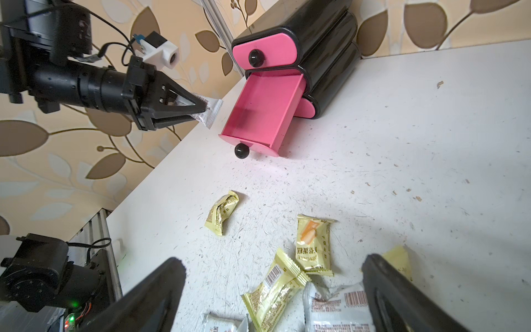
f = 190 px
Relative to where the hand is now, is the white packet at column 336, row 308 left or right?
right
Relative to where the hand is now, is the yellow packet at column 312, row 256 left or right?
right
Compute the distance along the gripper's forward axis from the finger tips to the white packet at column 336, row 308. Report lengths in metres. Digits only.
0.047
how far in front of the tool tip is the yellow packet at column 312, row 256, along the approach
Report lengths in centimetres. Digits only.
9.6
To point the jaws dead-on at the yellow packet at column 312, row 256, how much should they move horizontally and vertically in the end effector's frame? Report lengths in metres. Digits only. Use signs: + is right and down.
0.053, 0.112
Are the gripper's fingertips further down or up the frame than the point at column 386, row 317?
up
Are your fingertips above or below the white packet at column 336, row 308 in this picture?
above
